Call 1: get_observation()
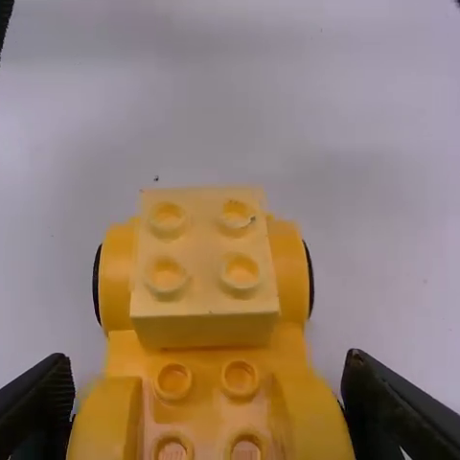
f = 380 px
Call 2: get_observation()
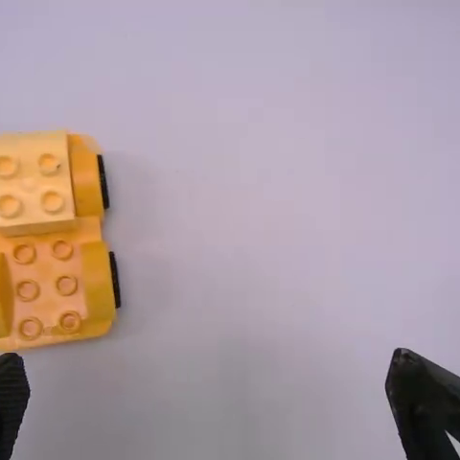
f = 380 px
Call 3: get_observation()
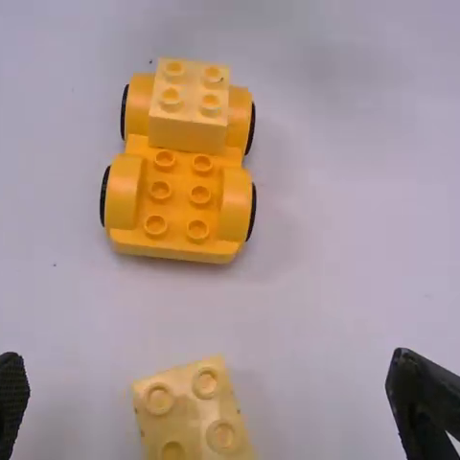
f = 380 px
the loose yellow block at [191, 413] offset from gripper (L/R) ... Left 0.5 centimeters.
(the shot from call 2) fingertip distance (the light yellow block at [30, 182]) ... 10.4 centimeters.
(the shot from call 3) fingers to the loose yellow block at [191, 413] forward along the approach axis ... 1.1 centimeters.
